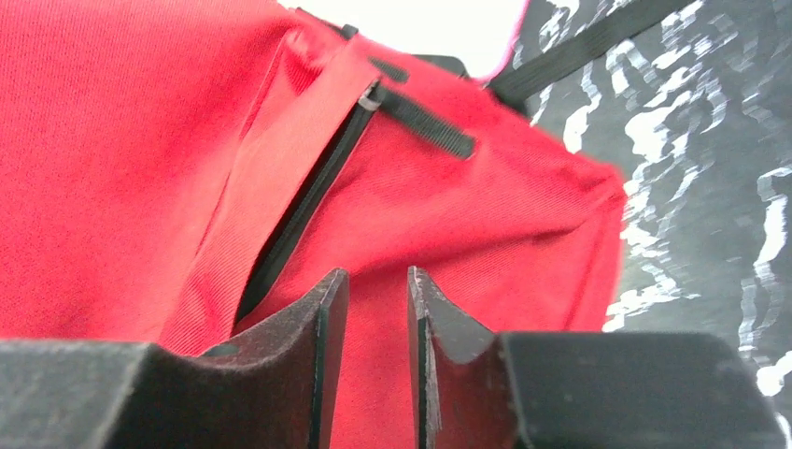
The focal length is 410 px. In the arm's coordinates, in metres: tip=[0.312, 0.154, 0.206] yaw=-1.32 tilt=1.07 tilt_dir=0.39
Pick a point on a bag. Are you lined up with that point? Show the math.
Bag: pixel (271, 105)
Where the gripper would land if lowered straight down: (440, 289)
Gap right in the image ≈ -0.046 m
Gap up in the image ≈ 0.074 m
Image right, in the arm's axes = (cos(yaw), sin(yaw)) = (cos(-1.32), sin(-1.32)) = (0.248, -0.969)
Image up, in the arm's axes = (-sin(yaw), cos(yaw)) = (0.969, 0.248)
Move = gap right * image right + gap up * image up = -0.046 * (0.248, -0.969) + 0.074 * (0.969, 0.248) = (0.060, 0.063) m
New position = tip + move = (0.312, 0.154) + (0.060, 0.063) = (0.372, 0.217) m
Length of the move = sqrt(0.060^2 + 0.063^2) = 0.087 m
Lined up (within 0.02 m)? 0.087 >= 0.02, so no
